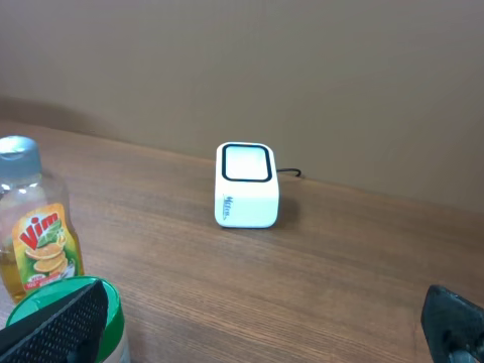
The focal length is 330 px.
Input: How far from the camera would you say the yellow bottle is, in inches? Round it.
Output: 11 in from the camera.
